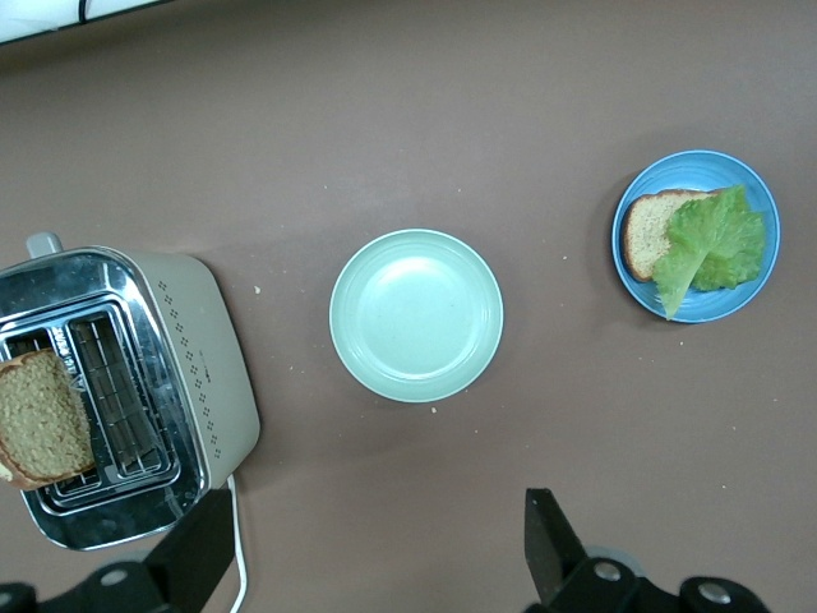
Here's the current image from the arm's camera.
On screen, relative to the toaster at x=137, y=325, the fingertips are lower.
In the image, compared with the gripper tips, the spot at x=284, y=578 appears lower.
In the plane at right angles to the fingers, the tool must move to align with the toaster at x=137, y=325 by 21.6 cm to the left and 3.0 cm up.
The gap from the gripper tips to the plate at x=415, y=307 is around 42.5 cm.
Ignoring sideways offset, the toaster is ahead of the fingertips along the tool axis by 24.3 cm.
